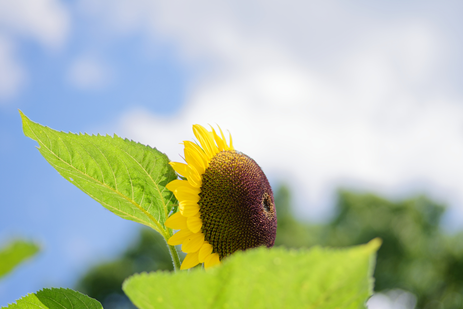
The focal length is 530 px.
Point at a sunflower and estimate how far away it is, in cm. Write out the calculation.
Pixel: (219, 201)
Endpoints: (212, 127), (224, 256)
Size in the image = √((224 - 212)² + (256 - 127)²) = 130 px
Actual size ≈ 13.1 cm
Distance from the camera = focal length × actual size / size in the image = 530 × 13.1 / 130 = 53.4 cm
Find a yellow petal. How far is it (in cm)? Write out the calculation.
Pixel: (205, 140)
Endpoints: (196, 124), (214, 155)
Size in the image = √((214 - 196)² + (155 - 124)²) = 36 px
Actual size ≈ 3.7 cm
Distance from the camera = focal length × actual size / size in the image = 530 × 3.7 / 36 = 54.5 cm
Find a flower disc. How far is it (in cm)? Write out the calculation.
Pixel: (236, 205)
Endpoints: (228, 150), (243, 249)
Size in the image = √((243 - 228)² + (249 - 150)²) = 100 px
Actual size ≈ 10.2 cm
Distance from the camera = focal length × actual size / size in the image = 530 × 10.2 / 100 = 54.1 cm
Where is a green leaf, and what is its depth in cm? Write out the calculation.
Pixel: (111, 172)
Endpoints: (19, 112), (172, 204)
Size in the image = √((172 - 19)² + (204 - 112)²) = 179 px
Actual size ≈ 16.5 cm
Distance from the camera = focal length × actual size / size in the image = 530 × 16.5 / 179 = 48.9 cm
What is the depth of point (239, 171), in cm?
54.2
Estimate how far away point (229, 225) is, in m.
0.527
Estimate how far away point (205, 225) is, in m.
0.522
